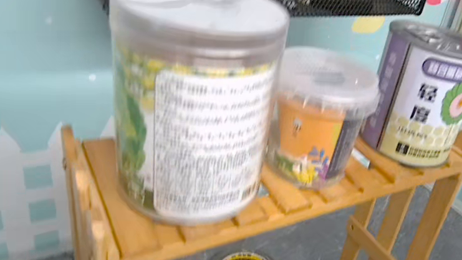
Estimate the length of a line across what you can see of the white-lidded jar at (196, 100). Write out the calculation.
Actual span ≈ 7.3 cm
Opposite edges: (114, 100), (270, 100)
Apparent span = 270 − 114 = 156 px
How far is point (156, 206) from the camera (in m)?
0.213
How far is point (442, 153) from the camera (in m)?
0.312
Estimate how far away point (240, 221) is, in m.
0.233
